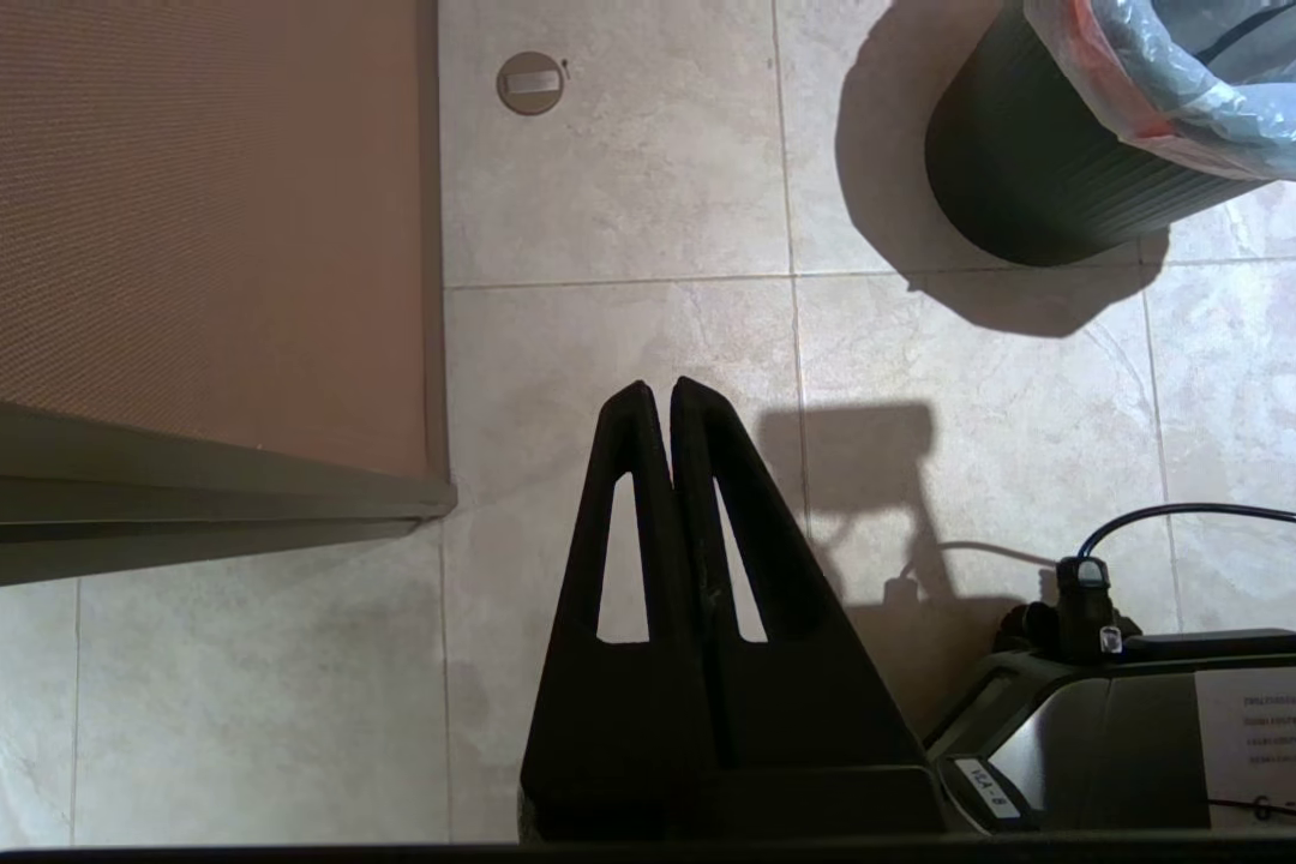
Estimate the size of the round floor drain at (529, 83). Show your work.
True size ≈ 5.9 cm
Edges: (497, 83), (563, 83)
Size in the image = 563 - 497 = 66 px
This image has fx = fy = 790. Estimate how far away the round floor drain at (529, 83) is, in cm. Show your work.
Depth = focal length × true size / size in the image = 790 × 5.9 / 66 = 70.6 cm
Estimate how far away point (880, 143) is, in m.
0.698
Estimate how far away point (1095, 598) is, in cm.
43.4
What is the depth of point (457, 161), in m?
0.696
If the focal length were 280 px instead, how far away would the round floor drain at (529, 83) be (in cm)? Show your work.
Depth = focal length × true size / size in the image = 280 × 5.9 / 66 = 25.0 cm
